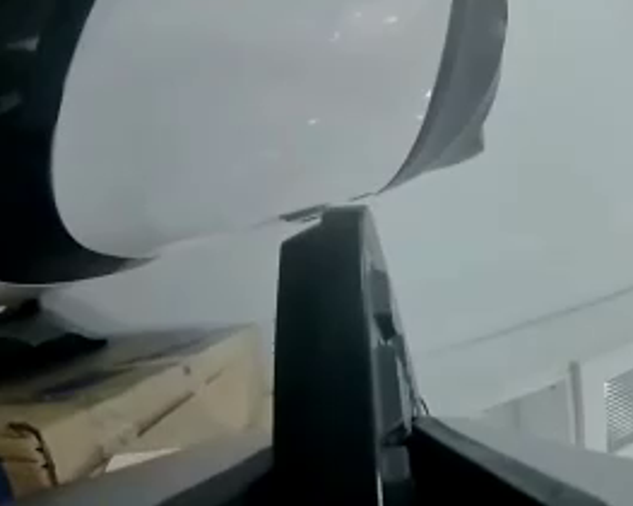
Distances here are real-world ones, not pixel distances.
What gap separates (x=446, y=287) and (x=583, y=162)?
52.4 cm

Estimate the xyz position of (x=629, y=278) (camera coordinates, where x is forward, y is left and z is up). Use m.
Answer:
(0.788, -0.861, -0.080)

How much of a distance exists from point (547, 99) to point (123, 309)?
3.875 feet

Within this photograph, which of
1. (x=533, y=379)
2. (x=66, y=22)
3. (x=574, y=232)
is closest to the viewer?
(x=66, y=22)

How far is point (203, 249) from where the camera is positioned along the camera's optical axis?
80.7 centimetres

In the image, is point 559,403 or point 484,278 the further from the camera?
point 484,278

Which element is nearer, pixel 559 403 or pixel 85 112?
pixel 85 112

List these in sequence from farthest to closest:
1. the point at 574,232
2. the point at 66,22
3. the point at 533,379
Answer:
the point at 574,232 → the point at 533,379 → the point at 66,22

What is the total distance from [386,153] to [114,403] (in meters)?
0.29

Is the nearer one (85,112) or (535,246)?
(85,112)

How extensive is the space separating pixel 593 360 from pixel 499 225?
0.39m

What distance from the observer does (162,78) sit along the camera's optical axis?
0.708ft

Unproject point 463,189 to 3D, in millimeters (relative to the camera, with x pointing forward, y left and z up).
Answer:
(809, -346, 153)

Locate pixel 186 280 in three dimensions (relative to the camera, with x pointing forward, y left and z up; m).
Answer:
(0.804, 0.288, -0.062)

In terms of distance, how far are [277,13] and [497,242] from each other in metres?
0.77

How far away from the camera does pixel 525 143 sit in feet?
2.64

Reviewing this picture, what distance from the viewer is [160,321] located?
0.80 meters

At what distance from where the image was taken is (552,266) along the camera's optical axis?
798 mm

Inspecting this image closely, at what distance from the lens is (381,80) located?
0.788ft

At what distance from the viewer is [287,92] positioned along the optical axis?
237 millimetres

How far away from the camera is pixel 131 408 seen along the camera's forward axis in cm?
27.1

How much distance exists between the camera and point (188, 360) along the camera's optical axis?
0.41m

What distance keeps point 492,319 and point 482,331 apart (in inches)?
1.50
